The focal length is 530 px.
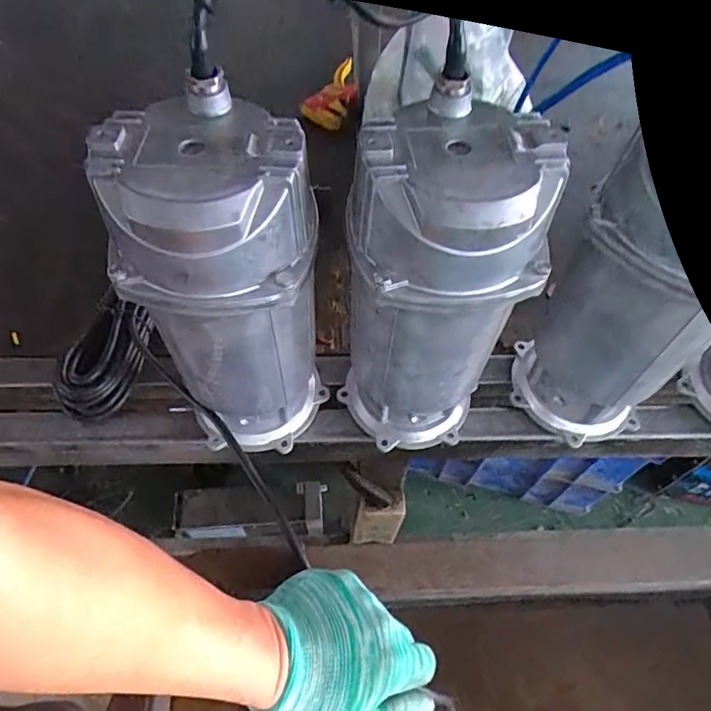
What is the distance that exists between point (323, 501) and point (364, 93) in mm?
833

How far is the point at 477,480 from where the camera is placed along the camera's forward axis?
1.28 m

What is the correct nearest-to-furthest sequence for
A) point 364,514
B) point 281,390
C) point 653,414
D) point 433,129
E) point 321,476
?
point 433,129
point 281,390
point 653,414
point 364,514
point 321,476

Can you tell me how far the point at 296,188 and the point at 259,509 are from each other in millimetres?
1056

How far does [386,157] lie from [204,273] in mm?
122

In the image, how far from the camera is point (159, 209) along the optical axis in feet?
0.92

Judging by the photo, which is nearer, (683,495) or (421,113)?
(421,113)

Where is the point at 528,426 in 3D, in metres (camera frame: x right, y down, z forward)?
(0.176, 0.073, 0.540)

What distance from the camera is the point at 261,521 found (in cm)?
124.6

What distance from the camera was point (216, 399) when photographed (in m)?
0.44

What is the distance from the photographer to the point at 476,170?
0.976 ft

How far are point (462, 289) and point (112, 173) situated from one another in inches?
8.36

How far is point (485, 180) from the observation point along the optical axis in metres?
0.30

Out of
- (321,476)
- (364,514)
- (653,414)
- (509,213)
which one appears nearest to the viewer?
(509,213)

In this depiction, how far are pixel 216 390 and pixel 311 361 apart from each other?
9.3 centimetres

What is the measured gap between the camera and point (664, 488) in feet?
4.19

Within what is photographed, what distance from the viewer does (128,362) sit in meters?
0.53

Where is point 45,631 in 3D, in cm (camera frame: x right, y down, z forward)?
(-11.9, 10.5, 20.3)

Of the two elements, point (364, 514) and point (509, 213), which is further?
point (364, 514)

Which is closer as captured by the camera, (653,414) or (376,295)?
(376,295)

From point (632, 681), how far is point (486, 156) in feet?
1.57

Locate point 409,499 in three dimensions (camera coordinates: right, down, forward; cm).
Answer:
(13.8, 36.4, 134.1)

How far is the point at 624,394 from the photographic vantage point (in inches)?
18.07
